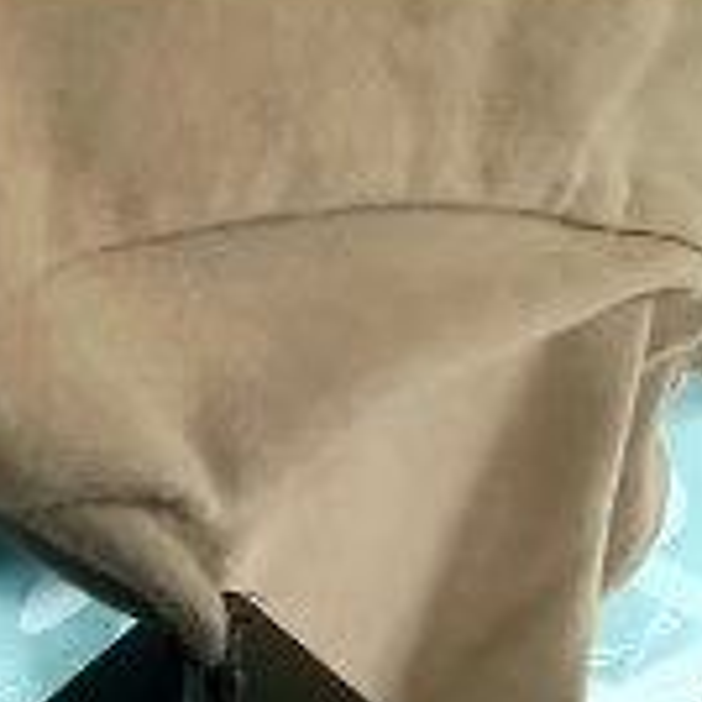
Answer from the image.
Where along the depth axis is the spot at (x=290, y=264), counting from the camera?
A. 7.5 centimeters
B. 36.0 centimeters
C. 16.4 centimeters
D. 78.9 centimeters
C.

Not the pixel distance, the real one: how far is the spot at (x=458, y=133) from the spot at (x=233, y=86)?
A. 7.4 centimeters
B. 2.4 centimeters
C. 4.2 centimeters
C.

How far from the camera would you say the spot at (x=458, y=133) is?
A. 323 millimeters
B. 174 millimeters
B.

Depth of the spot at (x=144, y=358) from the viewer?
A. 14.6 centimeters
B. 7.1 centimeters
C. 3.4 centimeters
A.

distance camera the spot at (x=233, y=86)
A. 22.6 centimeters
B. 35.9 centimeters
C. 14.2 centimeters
C.

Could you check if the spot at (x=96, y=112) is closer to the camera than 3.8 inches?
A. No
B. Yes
A.

